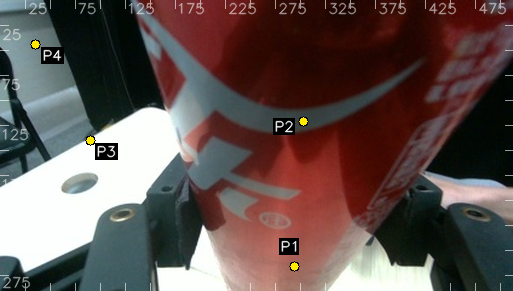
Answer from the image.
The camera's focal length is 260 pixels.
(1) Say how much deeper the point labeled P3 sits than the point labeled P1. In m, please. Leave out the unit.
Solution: 0.414
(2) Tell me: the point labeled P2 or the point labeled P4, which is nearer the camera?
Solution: point labeled P2
